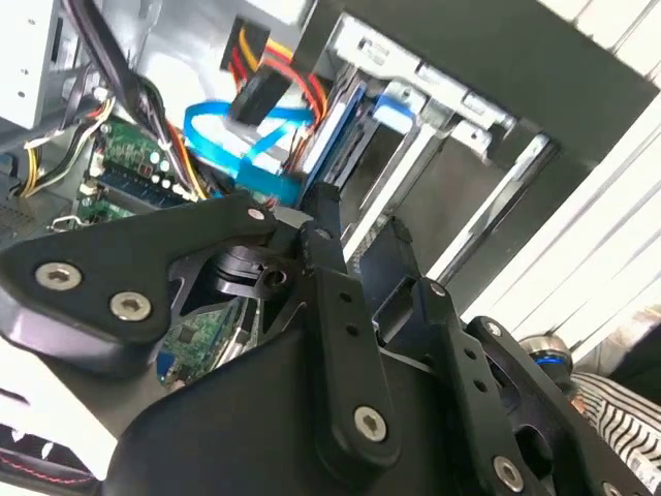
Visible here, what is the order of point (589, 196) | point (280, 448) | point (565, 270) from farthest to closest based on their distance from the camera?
point (565, 270)
point (589, 196)
point (280, 448)

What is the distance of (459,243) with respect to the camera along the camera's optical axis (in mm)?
196

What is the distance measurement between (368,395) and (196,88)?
1.034ft

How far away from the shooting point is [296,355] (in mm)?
78

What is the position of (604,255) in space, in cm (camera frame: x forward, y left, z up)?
(39.3, -26.8, -0.9)

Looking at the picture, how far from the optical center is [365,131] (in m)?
0.18

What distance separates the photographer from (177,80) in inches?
12.57

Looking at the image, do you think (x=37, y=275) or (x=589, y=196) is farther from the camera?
(x=589, y=196)

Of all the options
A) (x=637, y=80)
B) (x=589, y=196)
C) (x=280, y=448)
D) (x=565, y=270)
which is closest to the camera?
(x=280, y=448)

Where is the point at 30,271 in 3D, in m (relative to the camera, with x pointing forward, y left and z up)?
(0.063, 0.046, -0.004)

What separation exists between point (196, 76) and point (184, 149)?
79 millimetres

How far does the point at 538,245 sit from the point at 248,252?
1.191ft

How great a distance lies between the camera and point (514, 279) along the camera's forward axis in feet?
1.35

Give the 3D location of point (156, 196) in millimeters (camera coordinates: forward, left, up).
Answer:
(331, 140, 40)

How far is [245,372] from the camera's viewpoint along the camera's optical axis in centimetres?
7.0

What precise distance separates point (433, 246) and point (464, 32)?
0.462 ft

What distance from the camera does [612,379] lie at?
28.38 inches

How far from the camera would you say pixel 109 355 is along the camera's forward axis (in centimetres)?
6.2

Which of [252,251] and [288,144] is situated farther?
[288,144]

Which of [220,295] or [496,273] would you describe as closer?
[220,295]

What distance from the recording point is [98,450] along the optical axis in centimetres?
6.0

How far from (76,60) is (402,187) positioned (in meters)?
0.27

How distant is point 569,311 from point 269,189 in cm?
40.1
